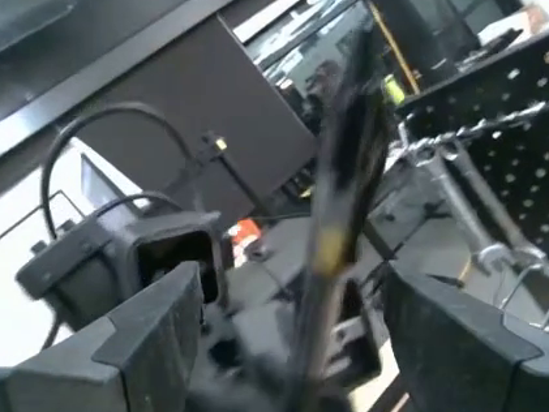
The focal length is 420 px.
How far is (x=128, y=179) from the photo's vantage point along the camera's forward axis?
3.090 m

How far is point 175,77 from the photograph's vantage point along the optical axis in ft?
10.733

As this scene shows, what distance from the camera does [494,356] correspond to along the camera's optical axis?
6.4cm

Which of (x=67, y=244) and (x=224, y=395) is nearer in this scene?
(x=224, y=395)

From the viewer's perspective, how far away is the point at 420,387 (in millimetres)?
86

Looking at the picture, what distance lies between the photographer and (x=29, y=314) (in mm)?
2567

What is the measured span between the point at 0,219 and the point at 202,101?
5.476 feet

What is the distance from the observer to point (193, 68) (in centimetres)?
332.1

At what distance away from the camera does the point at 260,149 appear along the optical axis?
11.263 feet

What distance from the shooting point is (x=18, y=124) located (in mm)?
2858

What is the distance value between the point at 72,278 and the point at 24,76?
10.856 feet

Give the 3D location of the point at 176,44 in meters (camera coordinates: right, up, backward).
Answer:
(-0.777, 1.274, -3.297)

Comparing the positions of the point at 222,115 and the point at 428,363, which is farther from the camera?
the point at 222,115

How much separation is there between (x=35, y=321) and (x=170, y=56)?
2136mm

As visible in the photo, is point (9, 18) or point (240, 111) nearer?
point (9, 18)

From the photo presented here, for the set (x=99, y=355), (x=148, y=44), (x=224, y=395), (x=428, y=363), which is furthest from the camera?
(x=148, y=44)

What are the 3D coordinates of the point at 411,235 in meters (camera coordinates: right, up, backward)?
(0.997, -0.214, -3.139)

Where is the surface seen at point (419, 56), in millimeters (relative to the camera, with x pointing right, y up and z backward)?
(708, 734, -2100)

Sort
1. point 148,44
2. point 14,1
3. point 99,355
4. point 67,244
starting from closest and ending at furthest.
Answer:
point 99,355 < point 67,244 < point 14,1 < point 148,44

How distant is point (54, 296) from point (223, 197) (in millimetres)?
1204

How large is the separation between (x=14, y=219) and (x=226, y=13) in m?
2.276

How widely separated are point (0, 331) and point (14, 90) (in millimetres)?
1647

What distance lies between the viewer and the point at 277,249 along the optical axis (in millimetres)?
1202
